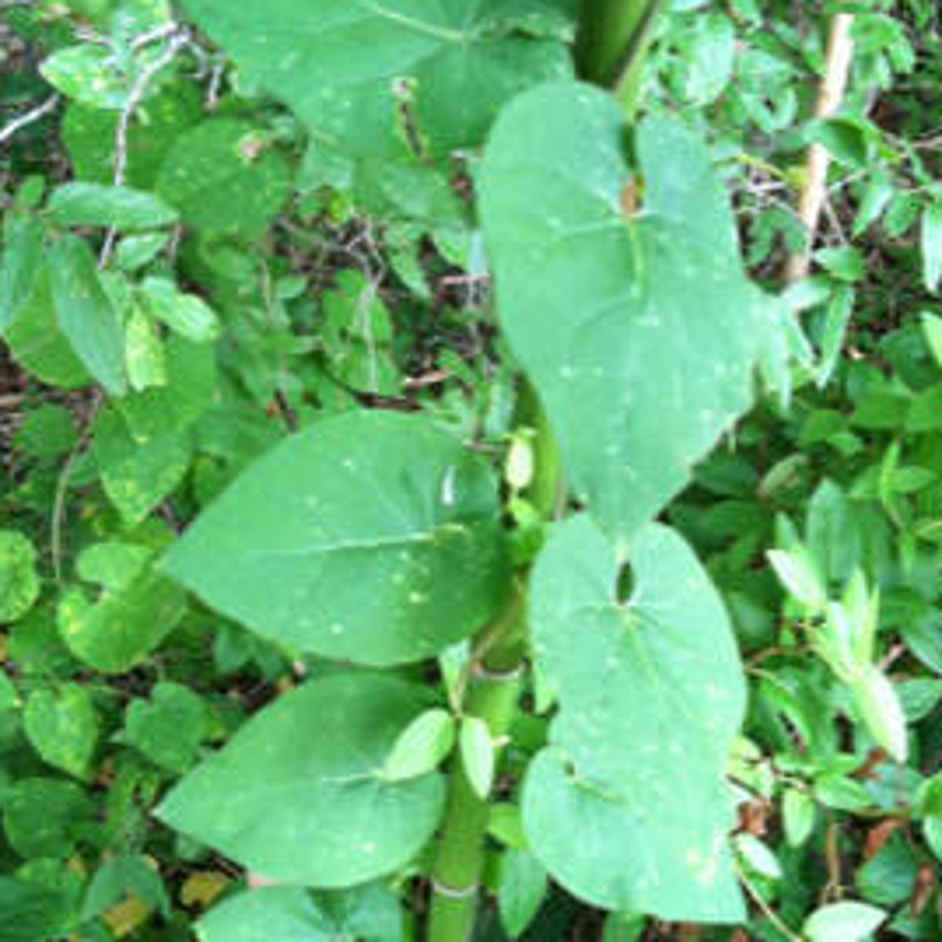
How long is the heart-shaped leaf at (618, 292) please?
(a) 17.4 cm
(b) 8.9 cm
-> (b) 8.9 cm
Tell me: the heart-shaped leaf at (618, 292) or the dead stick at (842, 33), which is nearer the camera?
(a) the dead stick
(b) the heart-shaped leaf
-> (b) the heart-shaped leaf
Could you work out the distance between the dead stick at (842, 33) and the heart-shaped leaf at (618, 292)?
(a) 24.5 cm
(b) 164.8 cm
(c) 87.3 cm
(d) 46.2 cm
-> (d) 46.2 cm
